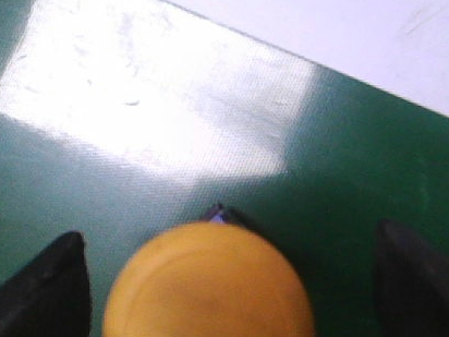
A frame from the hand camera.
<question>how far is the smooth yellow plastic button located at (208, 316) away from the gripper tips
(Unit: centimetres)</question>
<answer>1.4 cm.</answer>
